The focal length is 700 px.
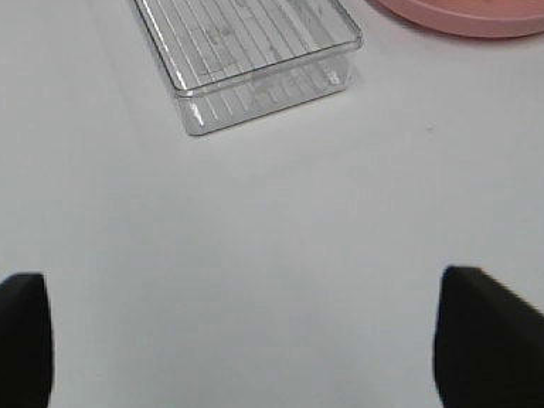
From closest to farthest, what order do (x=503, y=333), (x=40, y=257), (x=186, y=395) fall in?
(x=503, y=333)
(x=186, y=395)
(x=40, y=257)

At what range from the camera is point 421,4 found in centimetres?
51.1

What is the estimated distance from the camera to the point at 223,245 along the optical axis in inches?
16.57

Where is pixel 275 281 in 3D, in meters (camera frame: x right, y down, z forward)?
(0.002, 0.044, 0.407)

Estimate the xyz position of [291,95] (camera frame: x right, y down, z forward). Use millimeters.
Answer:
(13, -75, 479)

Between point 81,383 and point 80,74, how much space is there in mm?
236

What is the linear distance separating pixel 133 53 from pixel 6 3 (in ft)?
0.425

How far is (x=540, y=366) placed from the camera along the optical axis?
0.294 feet

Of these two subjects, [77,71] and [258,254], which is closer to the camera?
[258,254]

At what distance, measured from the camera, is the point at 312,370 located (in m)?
0.376

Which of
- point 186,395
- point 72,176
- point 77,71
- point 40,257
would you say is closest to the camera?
point 186,395

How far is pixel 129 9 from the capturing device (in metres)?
0.553

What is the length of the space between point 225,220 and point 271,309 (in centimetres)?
6.6

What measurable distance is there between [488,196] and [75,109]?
0.927ft

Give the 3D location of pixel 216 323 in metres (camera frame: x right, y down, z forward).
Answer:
(-0.031, 0.065, 0.391)

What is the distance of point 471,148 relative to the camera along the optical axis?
1.521ft

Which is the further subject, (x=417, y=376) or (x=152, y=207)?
(x=152, y=207)

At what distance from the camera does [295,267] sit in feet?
1.351

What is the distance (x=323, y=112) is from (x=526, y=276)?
166 millimetres

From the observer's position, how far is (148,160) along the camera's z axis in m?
0.459

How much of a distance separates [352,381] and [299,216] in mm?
105

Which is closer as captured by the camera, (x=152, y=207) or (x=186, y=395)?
(x=186, y=395)

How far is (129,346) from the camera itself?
15.11 inches
